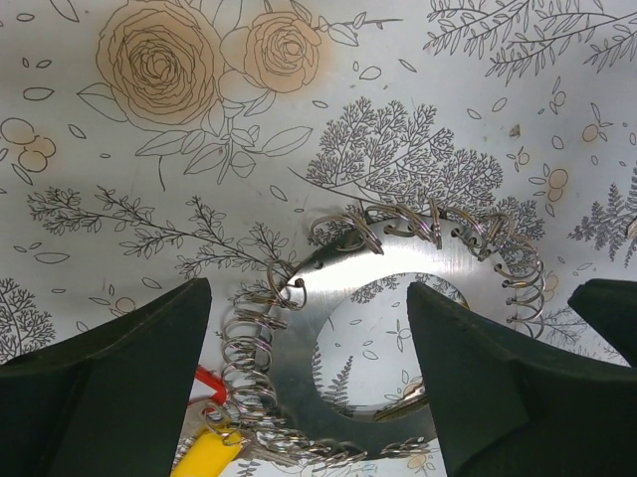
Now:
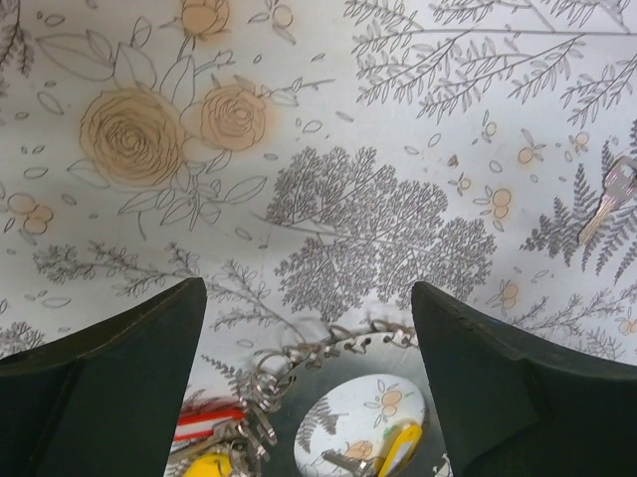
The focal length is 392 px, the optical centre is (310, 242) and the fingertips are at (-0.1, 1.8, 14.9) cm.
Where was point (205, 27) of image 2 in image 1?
out of view
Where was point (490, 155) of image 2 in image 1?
[554, 129]
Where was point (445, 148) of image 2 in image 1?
[509, 115]
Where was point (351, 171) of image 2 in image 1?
[407, 131]
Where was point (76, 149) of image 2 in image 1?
[91, 69]
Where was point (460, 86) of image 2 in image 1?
[535, 45]
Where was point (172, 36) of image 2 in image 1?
out of view
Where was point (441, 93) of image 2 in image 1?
[514, 51]
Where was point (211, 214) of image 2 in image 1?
[244, 166]
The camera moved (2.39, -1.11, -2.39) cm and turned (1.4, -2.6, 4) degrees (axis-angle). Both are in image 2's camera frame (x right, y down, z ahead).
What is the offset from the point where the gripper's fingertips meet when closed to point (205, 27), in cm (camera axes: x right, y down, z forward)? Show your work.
Same point in image 1: out of view, so can't triangulate
Depth by eye ~ 14.8 cm
Right of the camera = (x - centre x) * depth / focal length = (205 - 310) * 14.8 / 392 = -4.0 cm
Down from the camera = (y - centre y) * depth / focal length = (27 - 242) * 14.8 / 392 = -8.1 cm
From the fingertips = (right, down, depth) - fingertips = (-4.0, -8.1, 14.8) - (-0.1, 1.8, 14.9) = (-3.9, -9.9, -0.1) cm
If I closed now, would that point be between the fingertips? no
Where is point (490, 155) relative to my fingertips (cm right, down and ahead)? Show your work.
Same point in image 1: (554, 129)
Lens distortion: small
Corrected for the turn = (554, 129) rotated by (-1.4, 2.6, -4) degrees = (569, 118)
Disparity in x = 569 - 490 = 79 px
Pixels from centre = 569 - 310 = 259 px
Depth = (focal length * move right - pixels from centre * move ahead) / disparity = (392 * 2.39 - 259 * (-2.39)) / 79 = (936.88 - (-619.01)) / 79 = 1555.89 / 79 = 19.7 cm
Right of the camera = (x - centre x) * depth / focal length = (490 - 310) * 19.7 / 392 = 9.0 cm
Down from the camera = (y - centre y) * depth / focal length = (155 - 242) * 19.7 / 392 = -4.4 cm
From the fingertips = (right, down, depth) - fingertips = (9.0, -4.4, 19.7) - (-0.1, 1.8, 14.9) = (9.1, -6.2, 4.8) cm
If I closed now, would that point be between the fingertips? no
